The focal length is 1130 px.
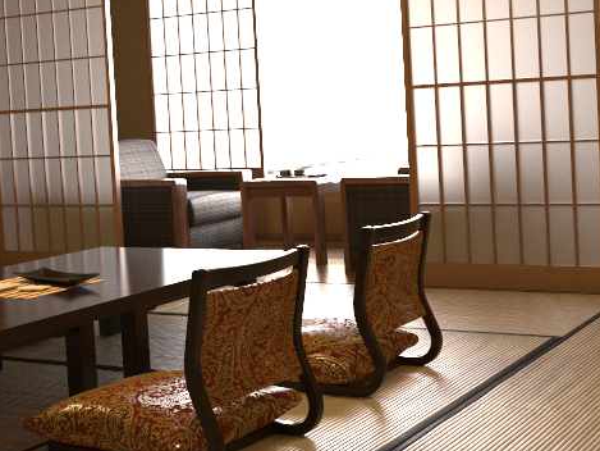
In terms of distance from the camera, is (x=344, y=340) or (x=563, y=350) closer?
(x=344, y=340)

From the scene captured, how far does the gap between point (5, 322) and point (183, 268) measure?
103cm

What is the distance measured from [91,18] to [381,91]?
16.2ft

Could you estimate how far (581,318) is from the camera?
475 centimetres

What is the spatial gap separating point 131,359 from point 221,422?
0.91 metres

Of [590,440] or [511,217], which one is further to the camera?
[511,217]

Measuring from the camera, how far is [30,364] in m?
4.39

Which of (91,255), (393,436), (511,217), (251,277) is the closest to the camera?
(251,277)

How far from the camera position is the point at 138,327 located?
390 cm

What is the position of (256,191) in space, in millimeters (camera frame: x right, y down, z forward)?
(-264, -206, 6859)

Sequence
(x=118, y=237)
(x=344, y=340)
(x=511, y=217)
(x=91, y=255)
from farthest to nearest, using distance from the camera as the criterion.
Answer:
(x=511, y=217) → (x=118, y=237) → (x=91, y=255) → (x=344, y=340)

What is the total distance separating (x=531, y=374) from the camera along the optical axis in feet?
12.7

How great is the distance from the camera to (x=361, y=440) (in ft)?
10.6

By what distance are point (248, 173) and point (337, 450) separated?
457cm

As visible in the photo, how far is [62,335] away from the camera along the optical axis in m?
3.60

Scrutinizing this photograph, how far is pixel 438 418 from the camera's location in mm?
3401

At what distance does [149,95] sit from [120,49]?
1.45 ft

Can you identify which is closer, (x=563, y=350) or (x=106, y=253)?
(x=563, y=350)

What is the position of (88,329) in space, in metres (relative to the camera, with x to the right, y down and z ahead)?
(-0.68, 0.34, 3.68)

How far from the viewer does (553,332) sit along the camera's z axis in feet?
14.8

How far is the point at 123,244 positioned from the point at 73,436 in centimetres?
368

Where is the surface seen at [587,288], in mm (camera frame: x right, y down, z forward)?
(1335, 291, 5344)

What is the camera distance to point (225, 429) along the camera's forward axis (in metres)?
3.09
